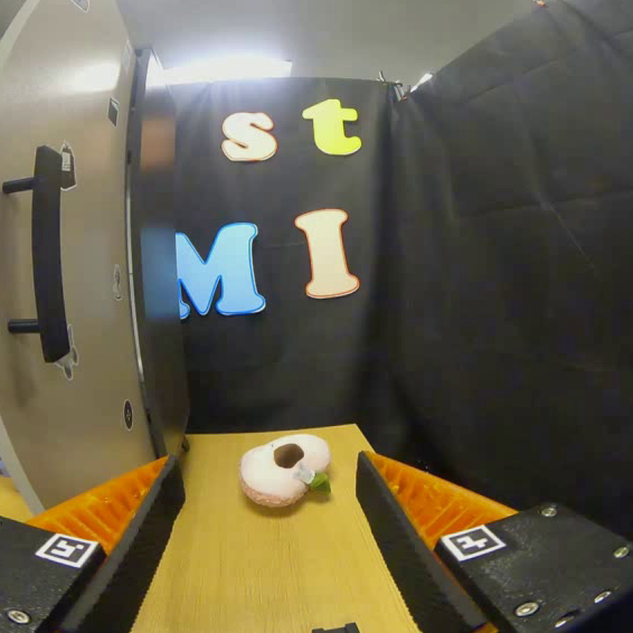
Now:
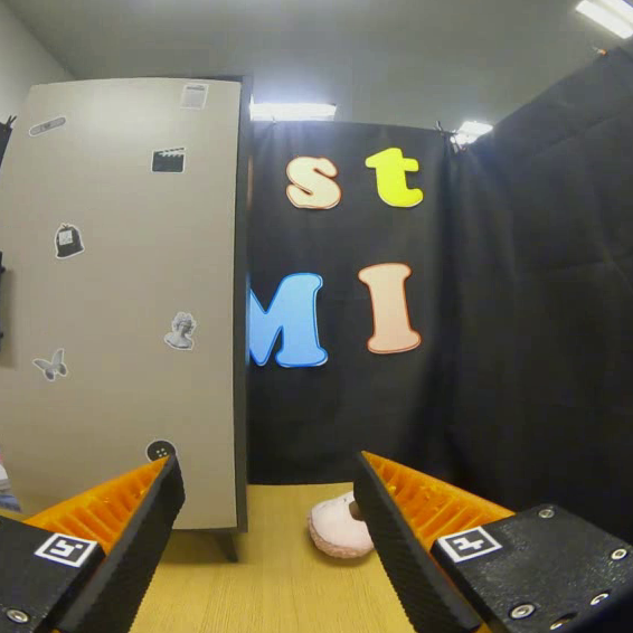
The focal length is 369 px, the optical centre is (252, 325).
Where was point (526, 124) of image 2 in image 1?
[463, 72]
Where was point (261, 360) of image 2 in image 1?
[203, 309]
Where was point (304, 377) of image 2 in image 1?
[243, 324]
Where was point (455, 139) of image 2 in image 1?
[398, 88]
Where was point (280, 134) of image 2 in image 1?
[217, 93]
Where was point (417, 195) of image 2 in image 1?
[355, 143]
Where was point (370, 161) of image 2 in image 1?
[307, 113]
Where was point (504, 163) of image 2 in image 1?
[443, 110]
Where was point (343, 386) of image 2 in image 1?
[283, 332]
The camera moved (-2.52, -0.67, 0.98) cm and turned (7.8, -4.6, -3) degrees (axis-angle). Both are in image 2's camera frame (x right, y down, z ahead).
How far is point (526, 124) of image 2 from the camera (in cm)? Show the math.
Match in image 1: (463, 72)
Lens distortion: too large to triangulate
Estimated depth ≈ 18.7 cm
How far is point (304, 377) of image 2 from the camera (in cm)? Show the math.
Match in image 1: (243, 324)
Lens distortion: too large to triangulate
Estimated depth ≈ 30.0 cm
